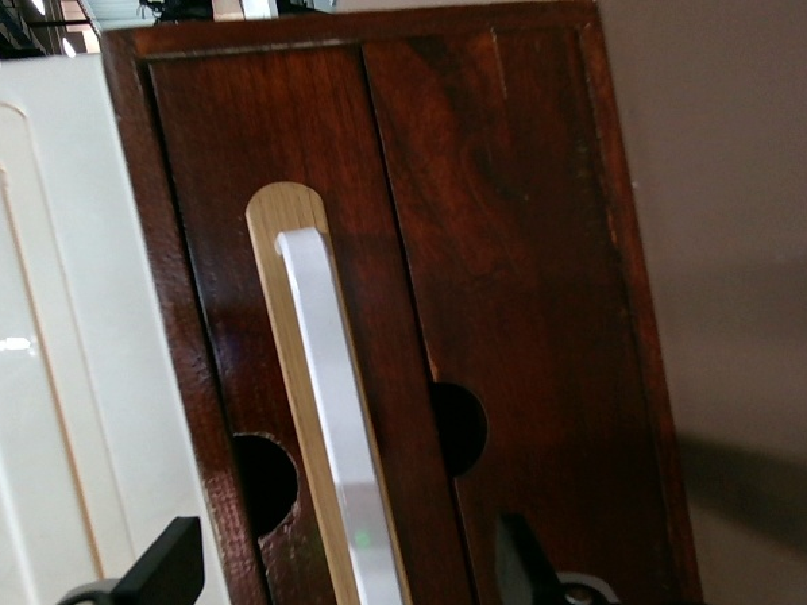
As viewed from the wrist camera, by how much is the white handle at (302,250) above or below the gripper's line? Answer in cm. 7.6cm up
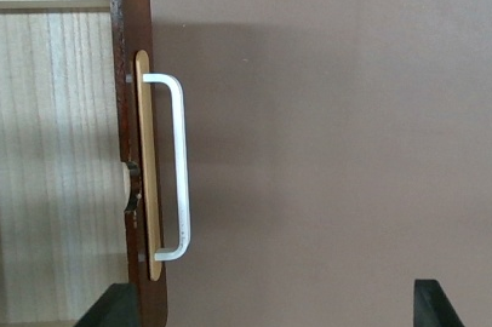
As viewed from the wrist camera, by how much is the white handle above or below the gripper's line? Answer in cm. 4.4cm up
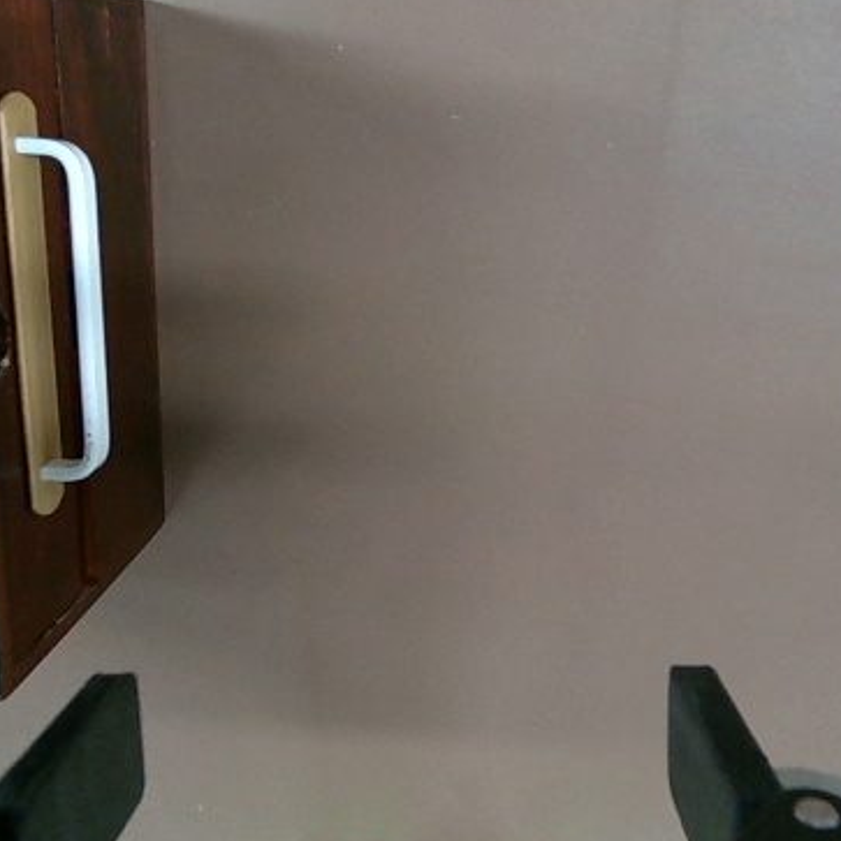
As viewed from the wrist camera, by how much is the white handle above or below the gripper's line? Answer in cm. 10.5cm up
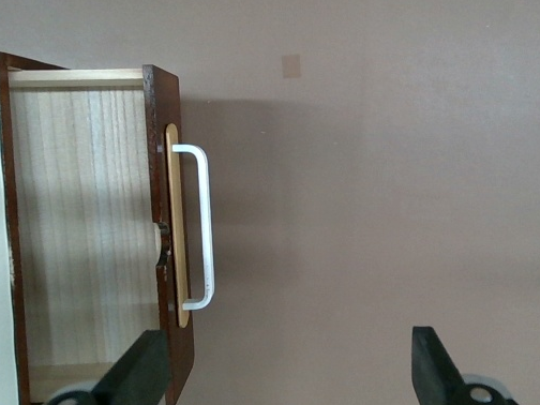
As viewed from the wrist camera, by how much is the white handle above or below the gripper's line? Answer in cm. 4.4cm up
